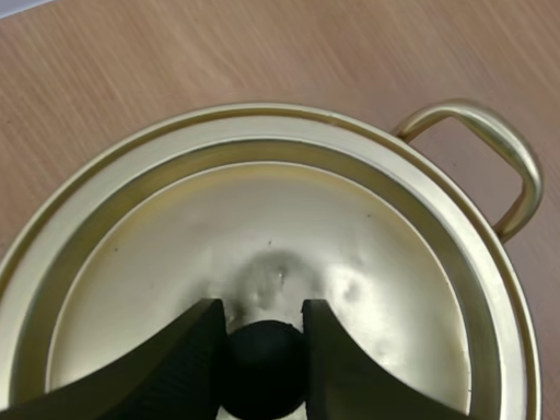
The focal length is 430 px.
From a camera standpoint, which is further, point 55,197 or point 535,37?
point 535,37

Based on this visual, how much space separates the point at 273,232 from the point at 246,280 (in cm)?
1.8

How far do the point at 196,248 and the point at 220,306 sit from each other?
2.7 centimetres

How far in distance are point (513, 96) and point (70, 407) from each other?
0.259m

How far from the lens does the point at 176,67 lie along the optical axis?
9.23 inches

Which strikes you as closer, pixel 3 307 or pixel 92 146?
pixel 3 307

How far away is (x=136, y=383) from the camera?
75 millimetres

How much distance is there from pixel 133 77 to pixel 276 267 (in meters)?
0.149

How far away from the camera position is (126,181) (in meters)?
0.141

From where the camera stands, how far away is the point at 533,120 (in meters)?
0.235

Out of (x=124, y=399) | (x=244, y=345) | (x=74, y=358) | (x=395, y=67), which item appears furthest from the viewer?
(x=395, y=67)

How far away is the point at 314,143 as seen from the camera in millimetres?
146

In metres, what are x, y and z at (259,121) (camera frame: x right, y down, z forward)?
(-0.007, -0.030, 0.145)

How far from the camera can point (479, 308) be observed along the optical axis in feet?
0.450

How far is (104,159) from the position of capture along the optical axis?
0.465ft

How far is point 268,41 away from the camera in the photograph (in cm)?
24.0

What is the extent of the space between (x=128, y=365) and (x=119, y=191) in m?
0.071

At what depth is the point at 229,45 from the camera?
23.9 centimetres

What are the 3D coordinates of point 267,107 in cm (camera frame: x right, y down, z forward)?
(-0.4, -3.5, 14.7)

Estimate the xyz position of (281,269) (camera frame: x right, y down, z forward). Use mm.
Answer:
(1, 20, 141)

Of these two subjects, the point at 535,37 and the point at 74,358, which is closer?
the point at 74,358

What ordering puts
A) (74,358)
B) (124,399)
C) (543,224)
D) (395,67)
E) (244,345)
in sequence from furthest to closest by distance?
(395,67)
(543,224)
(74,358)
(244,345)
(124,399)
